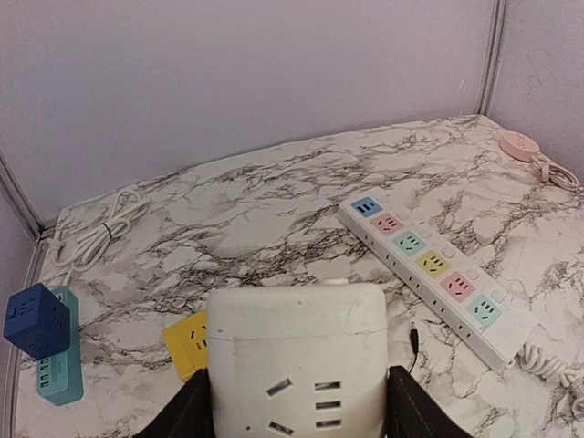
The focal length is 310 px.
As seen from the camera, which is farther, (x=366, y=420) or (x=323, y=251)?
(x=323, y=251)

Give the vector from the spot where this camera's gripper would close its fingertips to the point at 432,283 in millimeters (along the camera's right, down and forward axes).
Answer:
(150, 12, 226)

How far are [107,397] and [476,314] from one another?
412mm

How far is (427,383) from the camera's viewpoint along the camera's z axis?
0.264 m

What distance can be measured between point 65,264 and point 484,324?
550mm

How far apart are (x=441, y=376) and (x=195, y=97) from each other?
1.854 feet

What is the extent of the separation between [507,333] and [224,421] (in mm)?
310

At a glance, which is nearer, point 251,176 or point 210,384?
point 210,384

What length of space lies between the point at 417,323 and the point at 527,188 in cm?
40.8

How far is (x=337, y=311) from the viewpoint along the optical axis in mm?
86

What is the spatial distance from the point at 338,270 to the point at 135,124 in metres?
0.439

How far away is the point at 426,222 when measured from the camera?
43.7 cm

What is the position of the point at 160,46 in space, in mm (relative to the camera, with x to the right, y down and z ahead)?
(-233, -303, 427)

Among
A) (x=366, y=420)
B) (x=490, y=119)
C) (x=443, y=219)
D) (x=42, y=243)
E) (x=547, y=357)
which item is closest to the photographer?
(x=366, y=420)

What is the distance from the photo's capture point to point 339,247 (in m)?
0.409

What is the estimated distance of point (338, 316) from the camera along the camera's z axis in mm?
86

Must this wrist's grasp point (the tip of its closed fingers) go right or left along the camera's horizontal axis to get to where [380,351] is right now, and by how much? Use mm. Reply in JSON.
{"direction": "right", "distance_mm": 24}

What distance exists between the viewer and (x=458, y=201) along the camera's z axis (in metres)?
0.471

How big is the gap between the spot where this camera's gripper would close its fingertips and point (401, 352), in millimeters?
241

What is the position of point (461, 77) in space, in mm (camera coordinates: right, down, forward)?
(438, -396, 683)

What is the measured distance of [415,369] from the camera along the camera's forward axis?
0.909 ft

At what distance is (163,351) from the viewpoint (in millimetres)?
304

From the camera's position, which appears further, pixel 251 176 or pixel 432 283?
pixel 251 176

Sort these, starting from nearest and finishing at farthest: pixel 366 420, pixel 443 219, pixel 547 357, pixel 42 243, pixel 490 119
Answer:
pixel 366 420 < pixel 547 357 < pixel 443 219 < pixel 42 243 < pixel 490 119

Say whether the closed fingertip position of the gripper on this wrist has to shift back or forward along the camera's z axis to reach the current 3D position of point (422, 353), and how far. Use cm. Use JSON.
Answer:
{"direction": "forward", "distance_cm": 19.6}

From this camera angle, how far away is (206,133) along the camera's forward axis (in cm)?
56.1

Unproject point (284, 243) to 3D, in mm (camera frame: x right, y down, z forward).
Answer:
(-19, 25, 421)
